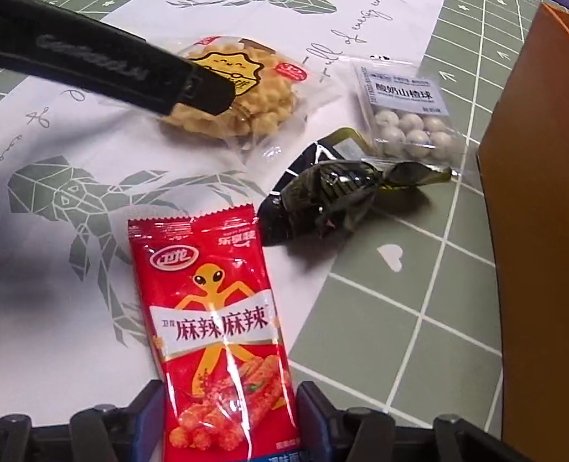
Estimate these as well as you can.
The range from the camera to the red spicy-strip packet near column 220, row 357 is 14cm.
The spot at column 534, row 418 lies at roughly 13cm from the camera.
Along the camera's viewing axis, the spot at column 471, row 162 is 25cm out.
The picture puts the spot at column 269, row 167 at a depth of 23cm.
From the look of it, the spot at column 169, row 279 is 16cm from the camera.
